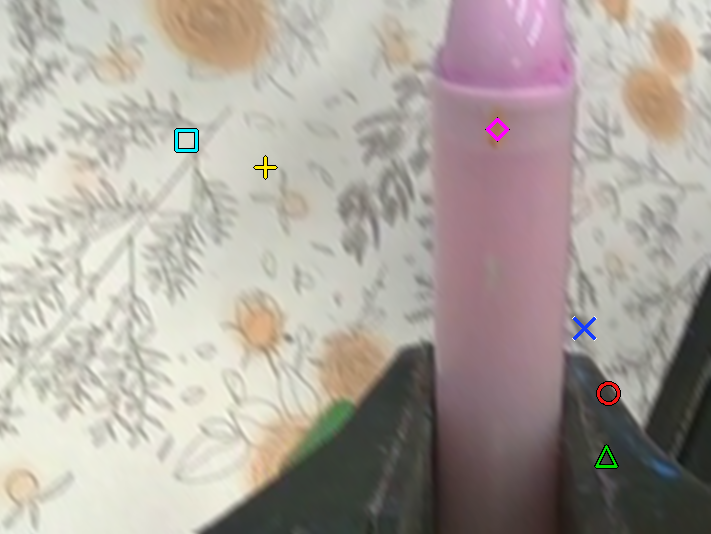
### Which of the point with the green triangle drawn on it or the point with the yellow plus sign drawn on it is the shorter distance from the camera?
point with the green triangle drawn on it

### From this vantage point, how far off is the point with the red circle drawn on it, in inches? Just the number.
4.7

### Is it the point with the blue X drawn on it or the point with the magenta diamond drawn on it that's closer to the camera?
point with the magenta diamond drawn on it

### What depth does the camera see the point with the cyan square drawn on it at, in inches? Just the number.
14.9

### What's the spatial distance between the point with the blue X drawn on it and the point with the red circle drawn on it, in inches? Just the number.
12.6

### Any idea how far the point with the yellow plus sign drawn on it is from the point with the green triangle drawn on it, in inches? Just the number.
11.8

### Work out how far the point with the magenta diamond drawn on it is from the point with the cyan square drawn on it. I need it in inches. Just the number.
11.4

